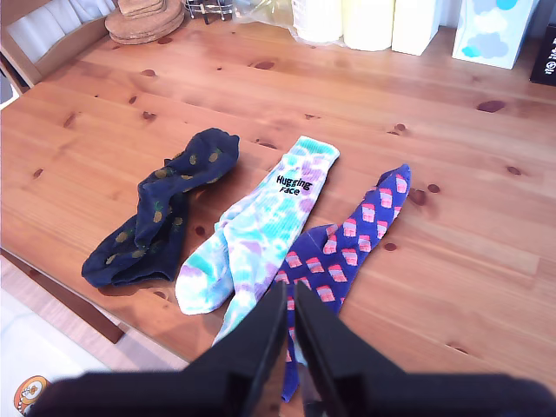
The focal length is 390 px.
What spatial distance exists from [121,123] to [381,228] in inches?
20.00

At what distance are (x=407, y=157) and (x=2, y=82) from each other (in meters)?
0.906

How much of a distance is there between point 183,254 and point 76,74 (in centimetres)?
58.7

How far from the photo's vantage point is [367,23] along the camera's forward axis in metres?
0.701

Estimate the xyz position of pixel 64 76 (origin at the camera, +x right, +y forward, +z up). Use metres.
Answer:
(-0.472, 0.850, 0.288)

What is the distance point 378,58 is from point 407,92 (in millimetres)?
116

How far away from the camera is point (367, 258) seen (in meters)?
0.461

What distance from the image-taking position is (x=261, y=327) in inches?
3.81

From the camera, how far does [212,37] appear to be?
2.837ft

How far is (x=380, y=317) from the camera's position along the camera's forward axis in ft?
1.362

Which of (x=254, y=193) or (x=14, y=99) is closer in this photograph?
(x=254, y=193)

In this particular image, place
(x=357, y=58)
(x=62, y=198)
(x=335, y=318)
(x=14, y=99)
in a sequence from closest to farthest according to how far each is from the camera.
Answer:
1. (x=335, y=318)
2. (x=62, y=198)
3. (x=357, y=58)
4. (x=14, y=99)

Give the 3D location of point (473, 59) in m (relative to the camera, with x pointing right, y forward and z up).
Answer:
(0.320, 0.667, 0.255)

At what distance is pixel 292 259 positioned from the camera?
46.4 cm

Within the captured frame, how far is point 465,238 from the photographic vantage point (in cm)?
45.9

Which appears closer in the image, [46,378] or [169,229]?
[46,378]

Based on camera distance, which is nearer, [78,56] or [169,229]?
[169,229]

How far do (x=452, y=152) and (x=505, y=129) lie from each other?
0.089 m

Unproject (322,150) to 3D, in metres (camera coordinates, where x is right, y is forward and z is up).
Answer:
(0.056, 0.568, 0.087)

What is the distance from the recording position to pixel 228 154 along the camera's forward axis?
0.561 metres

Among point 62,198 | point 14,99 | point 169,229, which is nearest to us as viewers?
point 169,229

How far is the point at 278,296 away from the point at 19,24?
3.101ft

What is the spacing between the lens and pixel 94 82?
0.817 metres
